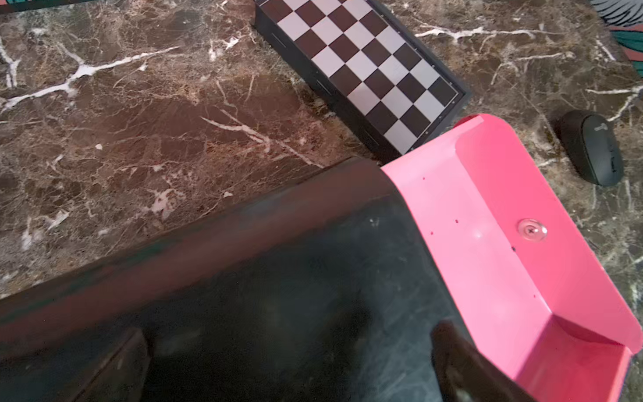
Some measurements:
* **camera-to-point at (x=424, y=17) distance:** 41.4 cm
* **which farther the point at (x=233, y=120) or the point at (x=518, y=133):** the point at (x=518, y=133)
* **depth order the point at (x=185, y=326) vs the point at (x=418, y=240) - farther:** the point at (x=418, y=240)
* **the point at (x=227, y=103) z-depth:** 31.3 cm
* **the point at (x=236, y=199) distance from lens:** 29.5 cm
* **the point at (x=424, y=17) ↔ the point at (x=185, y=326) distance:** 46.1 cm
